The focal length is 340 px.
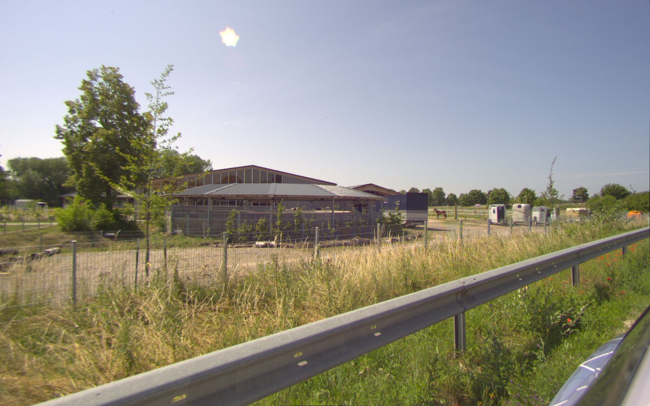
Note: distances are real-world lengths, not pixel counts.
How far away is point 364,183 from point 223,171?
20886mm

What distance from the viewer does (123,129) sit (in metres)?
31.8

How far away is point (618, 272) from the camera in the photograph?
6855 mm

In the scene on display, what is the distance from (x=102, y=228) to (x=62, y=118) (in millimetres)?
11532

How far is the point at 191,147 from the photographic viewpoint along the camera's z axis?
291 inches

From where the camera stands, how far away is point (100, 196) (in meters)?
29.5

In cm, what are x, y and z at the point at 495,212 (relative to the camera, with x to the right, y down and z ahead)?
(2310, 166, 4447)

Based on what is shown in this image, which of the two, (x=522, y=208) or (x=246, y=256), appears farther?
(x=522, y=208)

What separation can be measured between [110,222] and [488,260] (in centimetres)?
2768

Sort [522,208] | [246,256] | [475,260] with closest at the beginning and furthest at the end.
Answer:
[475,260]
[246,256]
[522,208]

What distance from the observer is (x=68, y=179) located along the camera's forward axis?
2946 cm

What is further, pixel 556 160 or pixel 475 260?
pixel 556 160

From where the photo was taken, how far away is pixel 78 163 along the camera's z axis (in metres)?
31.0

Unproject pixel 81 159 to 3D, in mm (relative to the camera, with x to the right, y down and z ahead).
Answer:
(-22089, -3486, 31003)

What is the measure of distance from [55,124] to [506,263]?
119 ft

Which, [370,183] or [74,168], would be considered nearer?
[74,168]

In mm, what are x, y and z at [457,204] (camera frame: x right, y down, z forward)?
(21968, 878, 53841)

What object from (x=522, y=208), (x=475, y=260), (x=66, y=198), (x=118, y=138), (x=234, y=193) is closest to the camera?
(x=475, y=260)

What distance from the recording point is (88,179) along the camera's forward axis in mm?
28667

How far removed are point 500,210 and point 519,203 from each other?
438 centimetres

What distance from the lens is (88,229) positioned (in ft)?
80.2

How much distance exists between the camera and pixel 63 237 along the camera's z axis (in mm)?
22968

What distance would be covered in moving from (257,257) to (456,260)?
319 inches
